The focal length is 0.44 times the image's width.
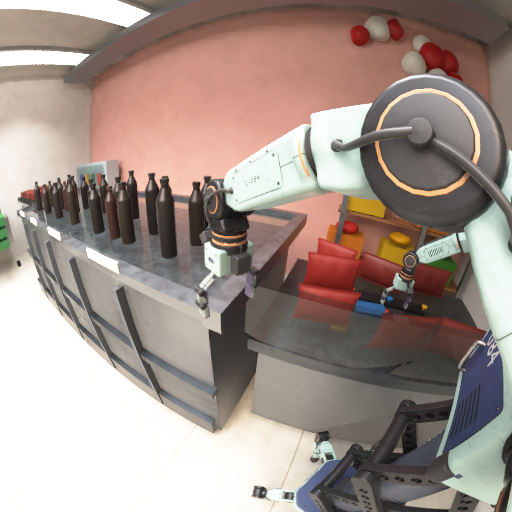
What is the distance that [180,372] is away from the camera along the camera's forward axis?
83.2 cm

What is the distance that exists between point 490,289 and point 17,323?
3002 mm

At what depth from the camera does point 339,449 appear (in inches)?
35.96

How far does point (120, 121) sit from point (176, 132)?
144.3 centimetres

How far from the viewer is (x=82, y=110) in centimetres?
289.5

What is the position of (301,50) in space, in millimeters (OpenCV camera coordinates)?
(481, -2174, 1639)

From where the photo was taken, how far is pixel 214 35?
6.003 ft

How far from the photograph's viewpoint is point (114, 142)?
3.12 meters

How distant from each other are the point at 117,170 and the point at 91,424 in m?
3.67

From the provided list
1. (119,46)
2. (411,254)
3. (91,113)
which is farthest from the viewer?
(91,113)

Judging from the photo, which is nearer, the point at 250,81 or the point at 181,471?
the point at 181,471

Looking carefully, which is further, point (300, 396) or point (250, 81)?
point (250, 81)

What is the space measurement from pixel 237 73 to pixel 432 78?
280.2cm

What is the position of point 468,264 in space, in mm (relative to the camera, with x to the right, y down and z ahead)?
(2107, 84, 1521)

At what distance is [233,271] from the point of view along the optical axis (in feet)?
1.28

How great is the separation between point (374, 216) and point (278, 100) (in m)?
1.55

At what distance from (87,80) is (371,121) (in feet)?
18.27

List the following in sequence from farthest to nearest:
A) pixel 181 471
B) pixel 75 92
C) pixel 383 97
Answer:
pixel 75 92 > pixel 181 471 > pixel 383 97

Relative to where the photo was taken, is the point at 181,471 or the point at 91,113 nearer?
the point at 181,471

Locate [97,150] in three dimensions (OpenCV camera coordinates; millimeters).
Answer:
(-3185, -2120, 3382)

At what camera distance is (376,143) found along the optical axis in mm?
109

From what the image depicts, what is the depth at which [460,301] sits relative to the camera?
3.376 feet

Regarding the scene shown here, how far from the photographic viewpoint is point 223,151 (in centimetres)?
247.0
